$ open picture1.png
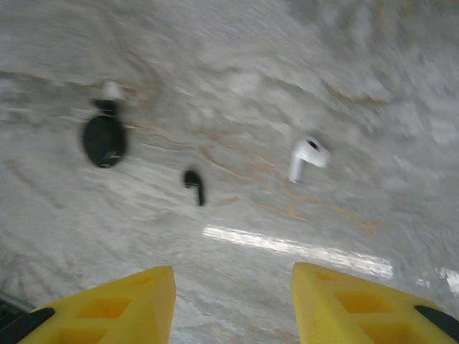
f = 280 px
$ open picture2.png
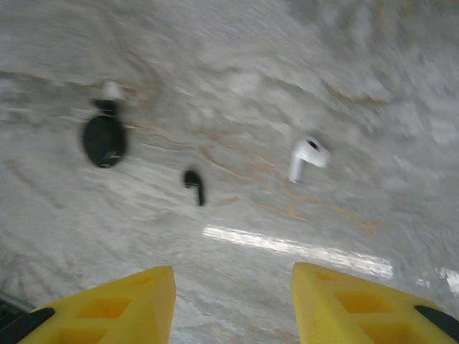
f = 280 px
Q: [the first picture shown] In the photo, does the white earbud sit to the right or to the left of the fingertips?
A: right
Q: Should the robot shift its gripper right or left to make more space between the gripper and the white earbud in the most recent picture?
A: left
